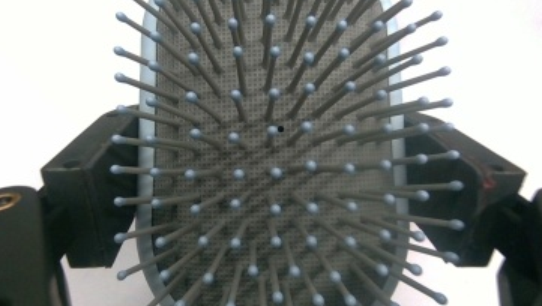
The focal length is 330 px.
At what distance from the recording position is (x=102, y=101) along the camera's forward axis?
0.653ft

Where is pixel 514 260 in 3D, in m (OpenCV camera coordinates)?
(0.053, 0.023, 0.074)

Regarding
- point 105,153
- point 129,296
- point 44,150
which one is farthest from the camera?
point 44,150

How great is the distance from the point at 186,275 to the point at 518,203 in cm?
8.1

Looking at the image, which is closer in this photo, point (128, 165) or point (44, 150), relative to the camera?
point (128, 165)

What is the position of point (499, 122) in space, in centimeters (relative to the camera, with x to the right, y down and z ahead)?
(14.6, -2.0, 21.7)

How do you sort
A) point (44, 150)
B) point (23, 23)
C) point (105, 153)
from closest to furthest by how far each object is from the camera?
point (105, 153)
point (44, 150)
point (23, 23)

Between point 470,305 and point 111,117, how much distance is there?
172 mm

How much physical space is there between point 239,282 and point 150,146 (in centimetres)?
4.3

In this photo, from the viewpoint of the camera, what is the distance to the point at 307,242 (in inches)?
3.33

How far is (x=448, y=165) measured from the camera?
79 millimetres

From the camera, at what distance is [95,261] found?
7.3 centimetres

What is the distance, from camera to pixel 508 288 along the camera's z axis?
0.242 feet

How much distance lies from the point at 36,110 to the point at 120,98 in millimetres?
50

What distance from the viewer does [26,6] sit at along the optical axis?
0.24 m

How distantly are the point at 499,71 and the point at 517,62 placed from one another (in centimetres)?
2.0

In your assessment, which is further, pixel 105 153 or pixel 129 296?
pixel 129 296

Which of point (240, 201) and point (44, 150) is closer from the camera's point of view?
point (240, 201)

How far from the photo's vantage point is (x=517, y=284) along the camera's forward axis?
0.07m

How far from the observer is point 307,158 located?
91 mm

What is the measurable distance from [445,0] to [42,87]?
1.050ft

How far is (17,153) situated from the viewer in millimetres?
175

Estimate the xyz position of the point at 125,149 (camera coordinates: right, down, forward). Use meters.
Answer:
(-0.038, -0.001, 0.082)
